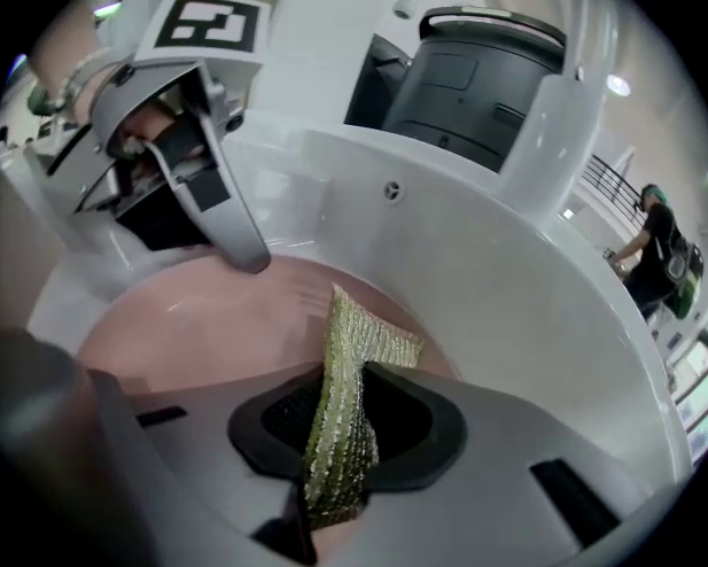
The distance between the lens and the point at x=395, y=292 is 15 centimeters.
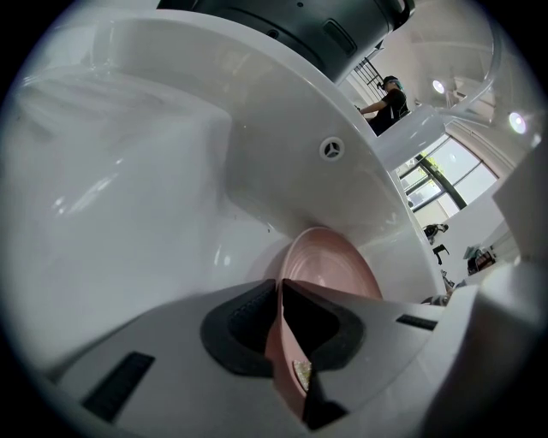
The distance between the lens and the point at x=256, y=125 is 10 centimeters.
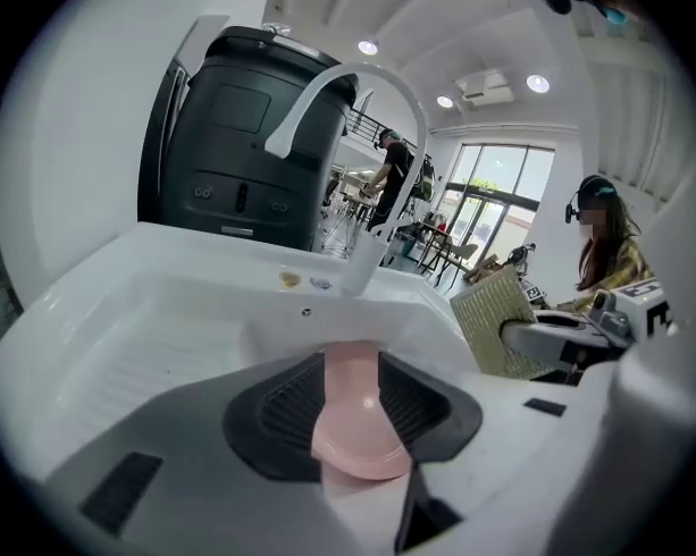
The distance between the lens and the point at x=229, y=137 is 33 centimeters.
